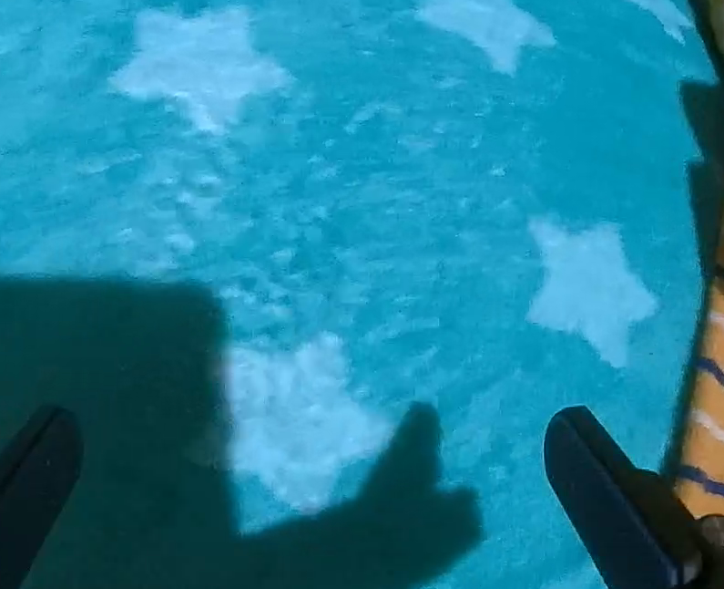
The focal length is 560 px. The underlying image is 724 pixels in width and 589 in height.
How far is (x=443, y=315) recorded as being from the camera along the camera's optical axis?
0.561 ft

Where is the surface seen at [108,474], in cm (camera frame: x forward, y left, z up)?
(13.7, 6.8, -5.1)

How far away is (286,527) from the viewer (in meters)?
0.147

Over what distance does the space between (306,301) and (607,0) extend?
20.4cm

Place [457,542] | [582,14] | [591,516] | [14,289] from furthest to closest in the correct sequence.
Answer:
[582,14] > [457,542] > [14,289] > [591,516]

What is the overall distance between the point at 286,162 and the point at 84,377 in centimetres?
8.8

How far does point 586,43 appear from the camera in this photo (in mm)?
211

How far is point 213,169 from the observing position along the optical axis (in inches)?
6.30

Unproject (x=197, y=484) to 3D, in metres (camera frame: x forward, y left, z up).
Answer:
(0.143, 0.044, -0.053)

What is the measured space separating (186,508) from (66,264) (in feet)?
0.251

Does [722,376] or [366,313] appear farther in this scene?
[722,376]

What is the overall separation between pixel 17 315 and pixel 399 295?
113 millimetres

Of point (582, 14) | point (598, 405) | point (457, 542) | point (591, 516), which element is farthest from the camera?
point (582, 14)

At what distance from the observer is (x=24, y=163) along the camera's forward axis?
0.144 metres

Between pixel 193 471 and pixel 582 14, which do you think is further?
pixel 582 14

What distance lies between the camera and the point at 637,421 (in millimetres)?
183

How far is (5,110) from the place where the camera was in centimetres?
14.4

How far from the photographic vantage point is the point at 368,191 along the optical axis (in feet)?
0.563

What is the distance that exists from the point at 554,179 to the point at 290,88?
0.098 metres

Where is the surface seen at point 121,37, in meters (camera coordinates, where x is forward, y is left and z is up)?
(0.158, 0.079, 0.084)

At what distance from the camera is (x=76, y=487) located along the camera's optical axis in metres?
0.134

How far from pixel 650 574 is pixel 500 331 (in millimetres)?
110
